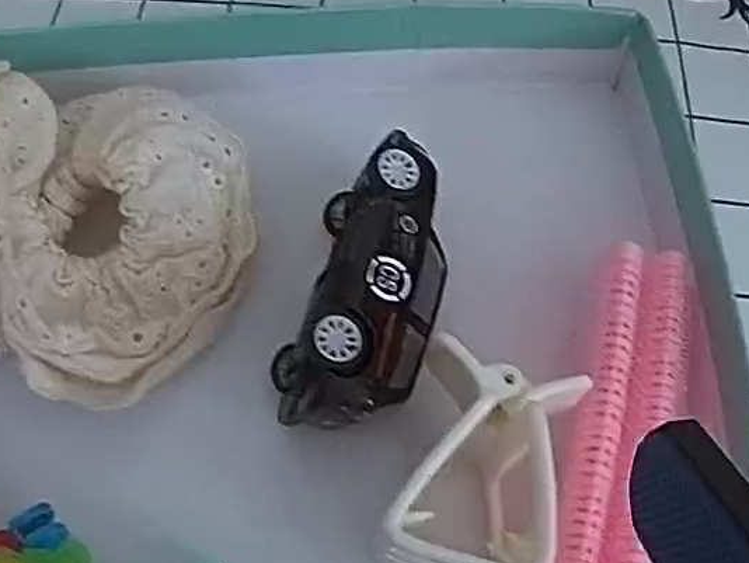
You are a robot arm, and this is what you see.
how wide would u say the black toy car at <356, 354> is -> 2.7 cm
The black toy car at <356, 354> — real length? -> 6.6 cm
